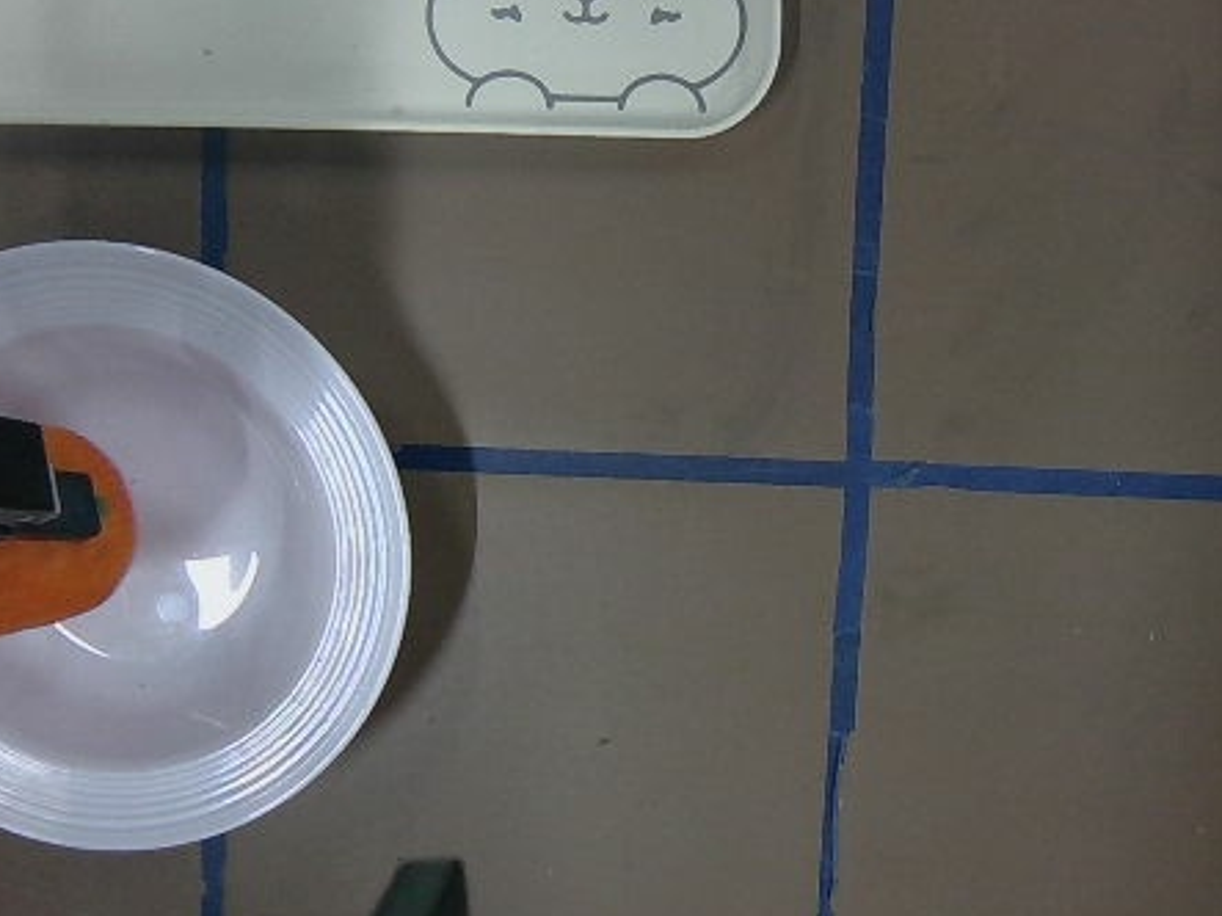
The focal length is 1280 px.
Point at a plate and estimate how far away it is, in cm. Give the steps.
Position in the image: (153, 721)
Opposite edges: (139, 249), (139, 848)
Size in pixels = 848 − 249 = 599 px
Physical size ≈ 22.1 cm
Distance = focal length × physical size / size in pixels = 1280 × 22.1 / 599 = 47.2 cm
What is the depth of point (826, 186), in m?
0.478
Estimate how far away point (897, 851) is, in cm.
50.9
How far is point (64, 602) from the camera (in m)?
0.419
